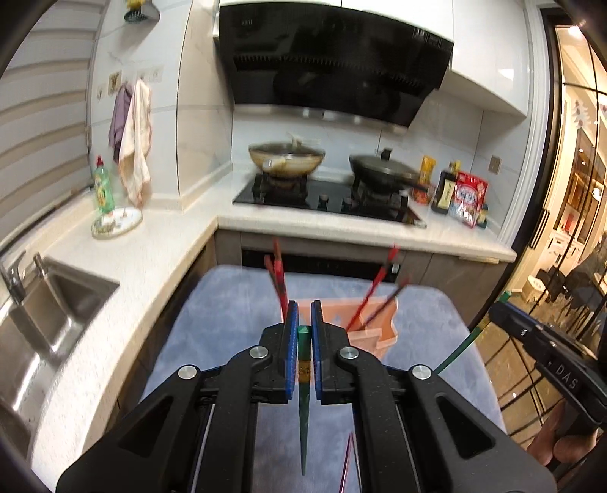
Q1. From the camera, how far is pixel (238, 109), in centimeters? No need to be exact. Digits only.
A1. 102

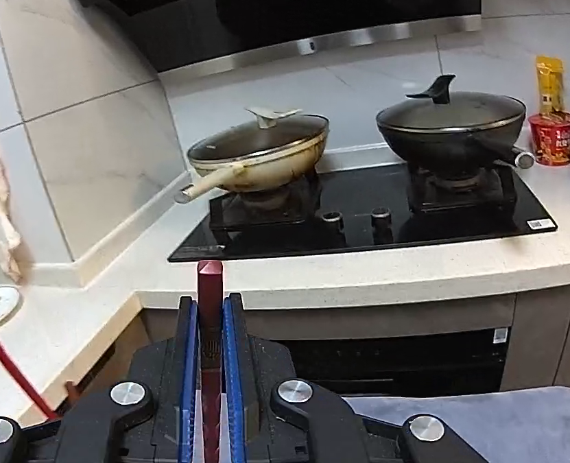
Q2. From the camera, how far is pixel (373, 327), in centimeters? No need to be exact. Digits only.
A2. 69

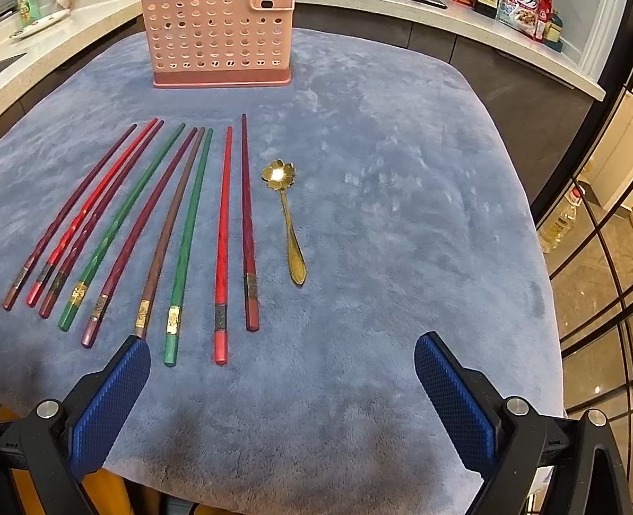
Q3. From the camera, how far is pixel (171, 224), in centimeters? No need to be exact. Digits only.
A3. 24

